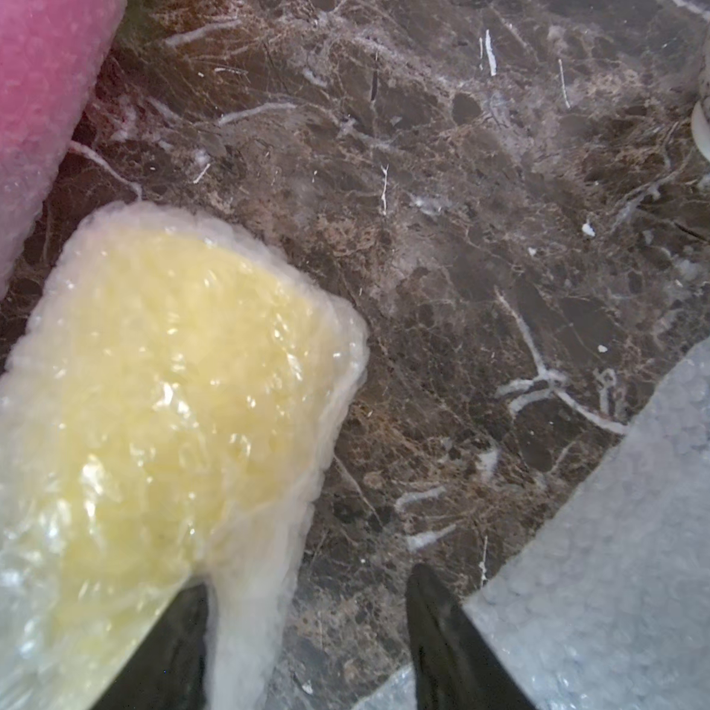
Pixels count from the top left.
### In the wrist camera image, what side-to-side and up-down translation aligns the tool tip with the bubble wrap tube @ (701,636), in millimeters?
Right: 164 mm, down: 87 mm.

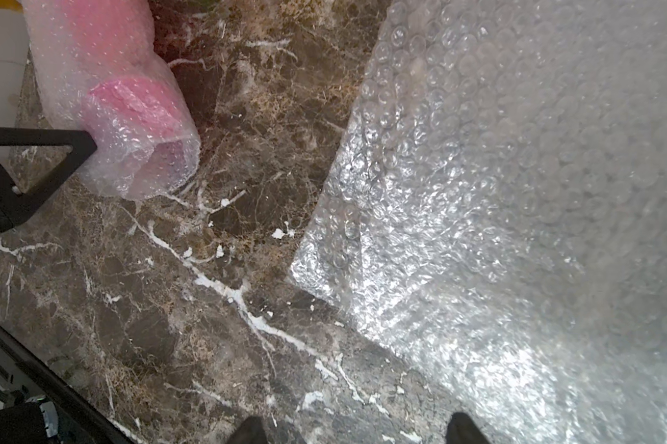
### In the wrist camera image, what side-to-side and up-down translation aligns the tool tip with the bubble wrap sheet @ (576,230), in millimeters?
Right: 104 mm, up: 18 mm.

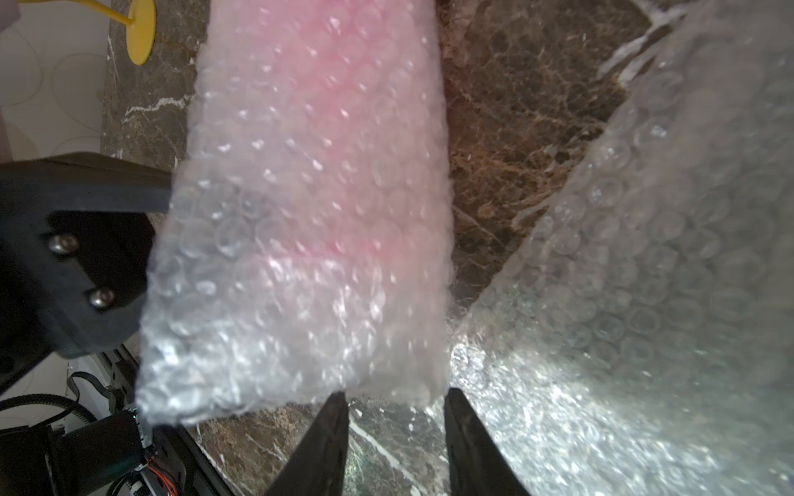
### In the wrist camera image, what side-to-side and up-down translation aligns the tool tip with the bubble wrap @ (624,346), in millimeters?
Right: 90 mm, up: 6 mm.

